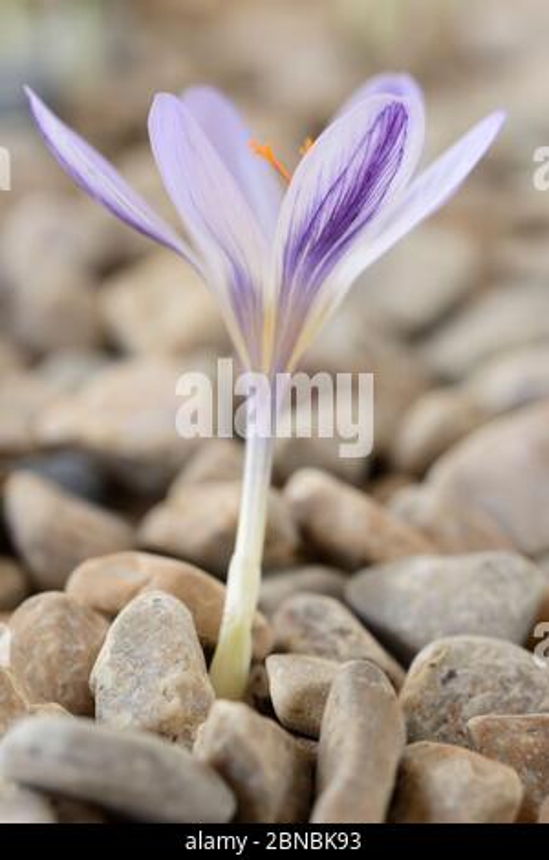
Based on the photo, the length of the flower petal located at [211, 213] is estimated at 1.3 inches.
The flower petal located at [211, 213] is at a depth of 9.1 inches.
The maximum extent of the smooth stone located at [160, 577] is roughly 1.0 inches.
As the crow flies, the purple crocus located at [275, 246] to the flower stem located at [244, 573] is 1.6 inches.
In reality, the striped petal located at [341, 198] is 0.5 inches wide.
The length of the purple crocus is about 3.1 inches.
